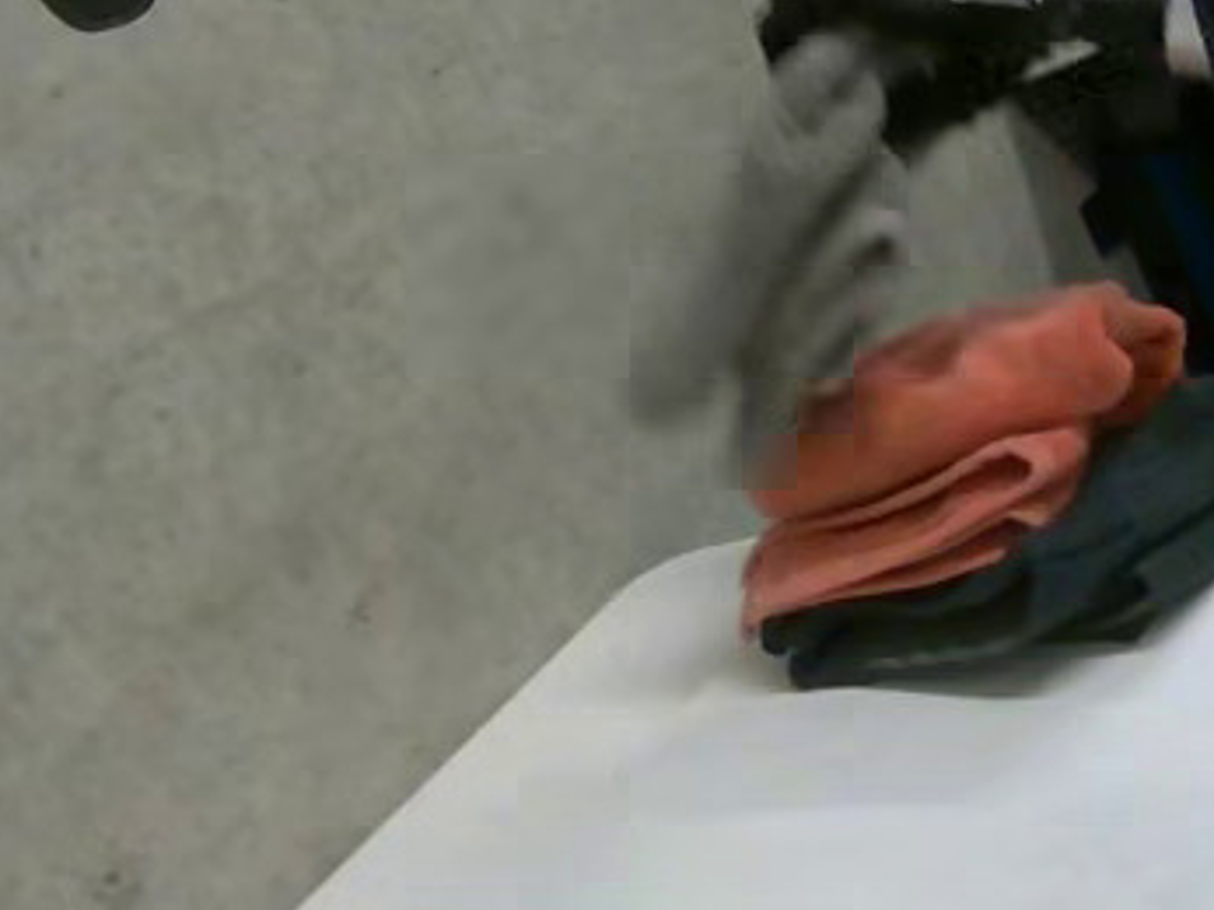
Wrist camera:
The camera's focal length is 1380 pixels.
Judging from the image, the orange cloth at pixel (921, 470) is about 20.6 centimetres long.
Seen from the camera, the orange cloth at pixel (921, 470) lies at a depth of 60.9 centimetres.
